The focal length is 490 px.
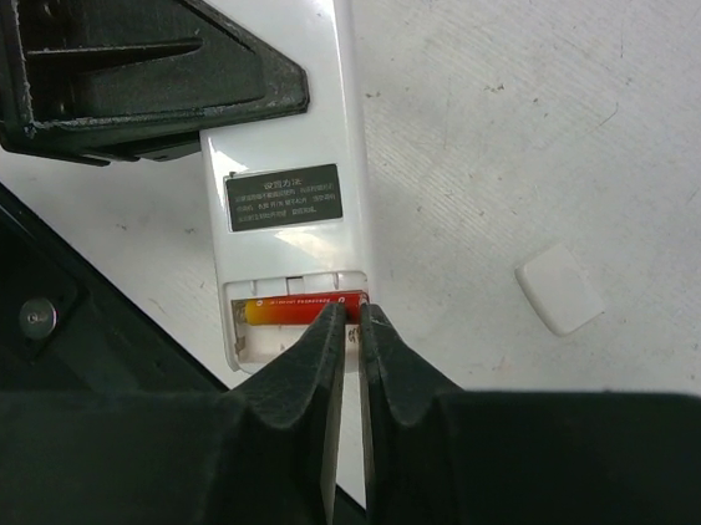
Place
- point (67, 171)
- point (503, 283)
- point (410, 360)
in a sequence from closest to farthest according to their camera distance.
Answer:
1. point (410, 360)
2. point (503, 283)
3. point (67, 171)

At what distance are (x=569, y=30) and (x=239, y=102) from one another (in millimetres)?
254

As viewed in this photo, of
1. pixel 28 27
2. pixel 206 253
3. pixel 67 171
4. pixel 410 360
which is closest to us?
pixel 410 360

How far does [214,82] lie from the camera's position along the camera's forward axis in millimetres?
146

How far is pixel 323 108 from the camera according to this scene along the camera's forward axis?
0.150m

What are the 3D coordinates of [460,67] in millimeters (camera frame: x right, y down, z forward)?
(72, -127, 315)

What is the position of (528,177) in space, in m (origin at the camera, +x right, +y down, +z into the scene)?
(0.112, -0.054, 0.304)

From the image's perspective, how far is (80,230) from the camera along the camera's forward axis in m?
0.361

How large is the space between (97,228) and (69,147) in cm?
22.2

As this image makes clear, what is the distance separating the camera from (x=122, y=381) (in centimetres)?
34.8

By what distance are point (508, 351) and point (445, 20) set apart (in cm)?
21.9

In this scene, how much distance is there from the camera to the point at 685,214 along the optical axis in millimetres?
287

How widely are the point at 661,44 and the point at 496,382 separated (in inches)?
9.17

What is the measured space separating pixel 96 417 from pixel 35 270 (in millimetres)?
386

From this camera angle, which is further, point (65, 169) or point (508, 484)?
point (65, 169)

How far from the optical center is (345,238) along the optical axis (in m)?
0.153

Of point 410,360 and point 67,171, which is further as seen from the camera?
point 67,171

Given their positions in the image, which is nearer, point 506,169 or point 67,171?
point 506,169

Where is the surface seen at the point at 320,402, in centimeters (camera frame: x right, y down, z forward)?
(-0.5, 2.2, 7.7)

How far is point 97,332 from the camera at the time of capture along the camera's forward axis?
0.353 m

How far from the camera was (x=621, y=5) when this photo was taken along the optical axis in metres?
0.298

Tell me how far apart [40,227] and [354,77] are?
0.318 m

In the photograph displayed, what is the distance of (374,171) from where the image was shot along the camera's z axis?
0.323m
